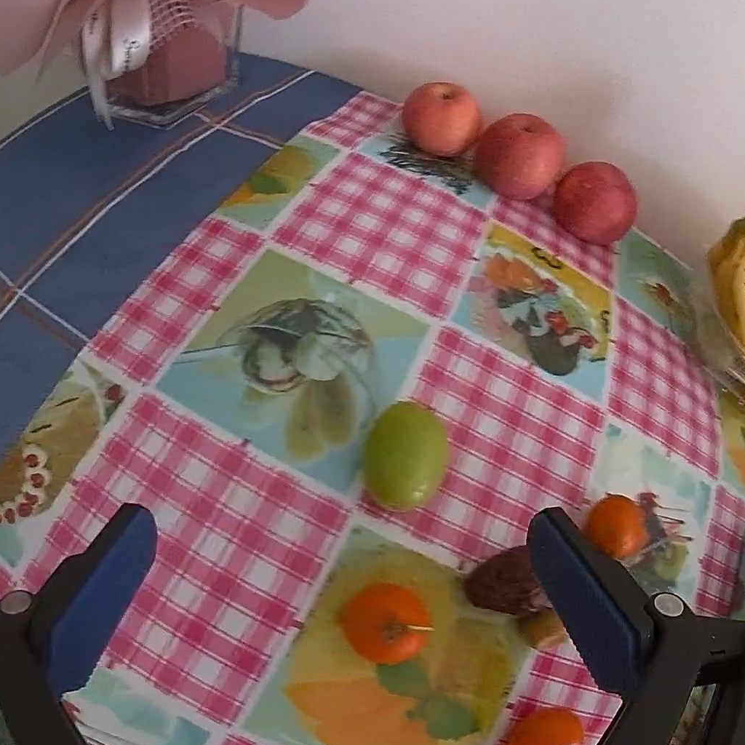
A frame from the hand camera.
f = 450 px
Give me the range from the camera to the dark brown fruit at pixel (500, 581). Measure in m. 0.175
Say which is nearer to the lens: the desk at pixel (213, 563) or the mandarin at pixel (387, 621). mandarin
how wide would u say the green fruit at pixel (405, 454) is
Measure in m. 0.038
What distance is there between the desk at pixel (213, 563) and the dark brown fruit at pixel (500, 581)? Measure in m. 0.129
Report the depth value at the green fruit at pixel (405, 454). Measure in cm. 18.6
